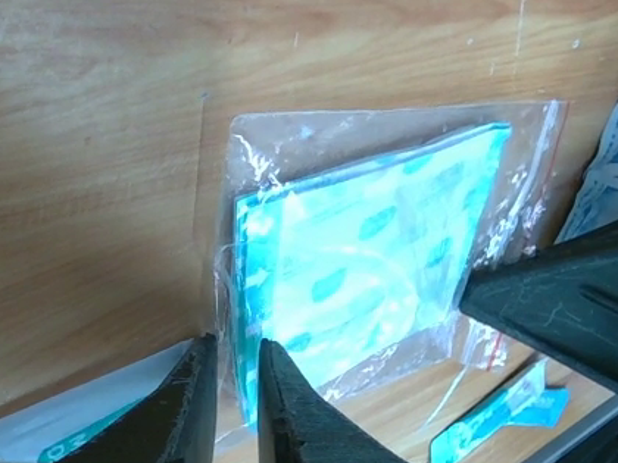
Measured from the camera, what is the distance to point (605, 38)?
20.9 cm

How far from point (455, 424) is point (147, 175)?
0.210 m

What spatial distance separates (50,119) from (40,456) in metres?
0.071

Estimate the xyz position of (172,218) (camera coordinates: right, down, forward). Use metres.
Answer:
(-0.027, -0.003, 0.124)

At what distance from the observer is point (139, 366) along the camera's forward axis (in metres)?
0.134

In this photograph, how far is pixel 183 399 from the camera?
100mm

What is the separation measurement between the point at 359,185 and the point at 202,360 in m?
0.059

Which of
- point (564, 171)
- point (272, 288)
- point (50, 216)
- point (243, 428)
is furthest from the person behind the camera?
point (564, 171)

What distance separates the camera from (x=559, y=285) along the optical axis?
8.22 inches

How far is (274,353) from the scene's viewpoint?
129 mm

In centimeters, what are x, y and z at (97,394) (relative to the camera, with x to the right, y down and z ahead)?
(-4.5, 3.5, 12.9)

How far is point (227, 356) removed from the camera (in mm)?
156

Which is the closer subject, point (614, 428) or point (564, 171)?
point (564, 171)

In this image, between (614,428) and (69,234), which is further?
(614,428)

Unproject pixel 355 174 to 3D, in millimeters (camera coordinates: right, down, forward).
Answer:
(10, -13, 152)

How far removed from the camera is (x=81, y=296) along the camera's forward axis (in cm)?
11.7

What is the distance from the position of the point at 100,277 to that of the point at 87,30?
1.78 inches

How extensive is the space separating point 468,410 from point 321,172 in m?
0.182

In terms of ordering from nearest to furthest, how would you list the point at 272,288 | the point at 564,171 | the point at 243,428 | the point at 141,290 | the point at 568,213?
the point at 141,290, the point at 272,288, the point at 243,428, the point at 564,171, the point at 568,213

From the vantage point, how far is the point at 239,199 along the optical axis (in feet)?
0.439

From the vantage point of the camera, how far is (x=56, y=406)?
0.401ft

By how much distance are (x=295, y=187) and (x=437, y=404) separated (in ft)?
0.497

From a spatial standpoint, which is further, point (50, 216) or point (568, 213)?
point (568, 213)
